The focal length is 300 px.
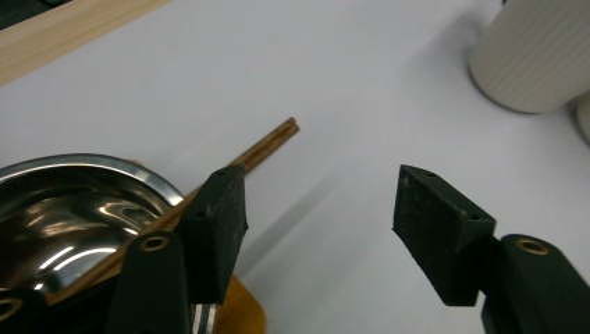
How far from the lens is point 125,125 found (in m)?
0.213

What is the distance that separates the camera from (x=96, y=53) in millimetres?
241

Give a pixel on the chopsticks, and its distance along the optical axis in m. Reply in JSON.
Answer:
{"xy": [260, 148], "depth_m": 0.211}

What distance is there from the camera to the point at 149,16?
10.47 inches

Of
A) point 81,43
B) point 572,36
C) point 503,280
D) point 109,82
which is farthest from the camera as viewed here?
point 81,43

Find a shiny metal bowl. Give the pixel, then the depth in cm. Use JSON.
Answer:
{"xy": [66, 209], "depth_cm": 15.6}

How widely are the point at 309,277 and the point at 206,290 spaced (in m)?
0.113

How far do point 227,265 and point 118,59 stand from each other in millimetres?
231

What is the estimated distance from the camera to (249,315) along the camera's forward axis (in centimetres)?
16.1

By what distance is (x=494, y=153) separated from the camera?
22.9cm

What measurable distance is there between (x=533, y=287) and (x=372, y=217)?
0.471 feet

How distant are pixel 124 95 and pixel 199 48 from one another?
0.072m

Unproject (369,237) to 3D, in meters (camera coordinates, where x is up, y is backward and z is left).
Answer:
(-0.044, -0.191, -0.047)

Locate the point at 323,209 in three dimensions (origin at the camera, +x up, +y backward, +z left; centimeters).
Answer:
(-2.7, -19.7, -1.8)

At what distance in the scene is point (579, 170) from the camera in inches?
9.00

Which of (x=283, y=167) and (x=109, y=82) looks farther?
(x=109, y=82)

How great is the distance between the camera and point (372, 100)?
242 mm

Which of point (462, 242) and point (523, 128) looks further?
point (523, 128)

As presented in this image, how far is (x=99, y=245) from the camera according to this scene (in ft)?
0.550
